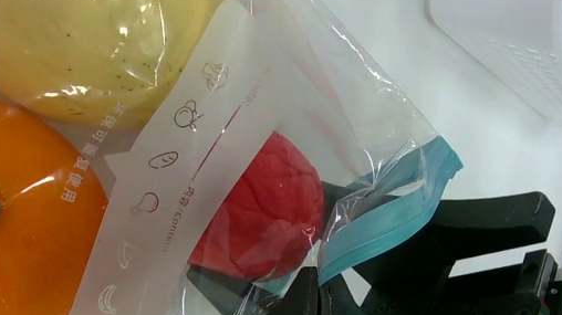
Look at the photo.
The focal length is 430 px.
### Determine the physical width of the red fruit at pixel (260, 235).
0.036 m

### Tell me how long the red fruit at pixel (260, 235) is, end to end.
0.054 m

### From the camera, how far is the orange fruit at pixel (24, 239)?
0.130 m

